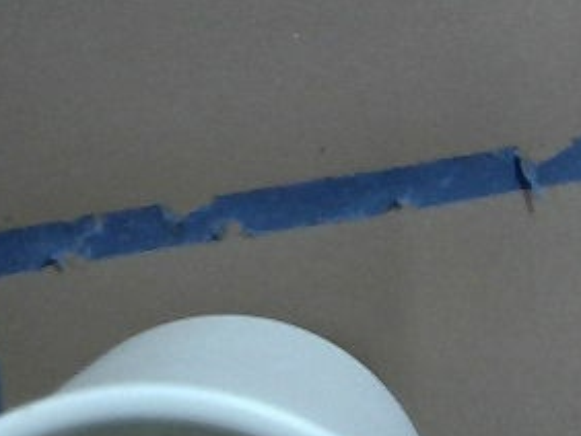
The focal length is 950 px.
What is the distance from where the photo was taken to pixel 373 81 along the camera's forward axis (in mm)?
205

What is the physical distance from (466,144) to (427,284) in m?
0.031

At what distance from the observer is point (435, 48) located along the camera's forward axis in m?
0.204

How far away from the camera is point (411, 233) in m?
0.207

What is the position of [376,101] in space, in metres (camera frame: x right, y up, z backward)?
(0.019, 0.025, -0.206)

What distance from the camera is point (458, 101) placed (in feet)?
0.671

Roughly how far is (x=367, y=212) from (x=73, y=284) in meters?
0.066

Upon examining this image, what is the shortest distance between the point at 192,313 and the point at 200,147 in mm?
36

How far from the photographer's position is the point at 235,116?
207 millimetres

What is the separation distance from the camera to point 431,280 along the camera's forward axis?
0.208m

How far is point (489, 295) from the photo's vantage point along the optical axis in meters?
0.207

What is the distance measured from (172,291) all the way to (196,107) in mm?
40

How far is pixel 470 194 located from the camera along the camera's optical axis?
20.6cm

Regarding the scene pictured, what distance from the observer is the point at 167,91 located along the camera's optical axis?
0.208m

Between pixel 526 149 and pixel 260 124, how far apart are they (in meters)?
0.058

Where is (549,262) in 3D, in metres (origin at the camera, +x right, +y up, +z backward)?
(0.056, -0.009, -0.206)

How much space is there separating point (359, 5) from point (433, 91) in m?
0.025

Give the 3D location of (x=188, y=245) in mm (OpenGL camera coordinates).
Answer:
(-22, -6, -210)
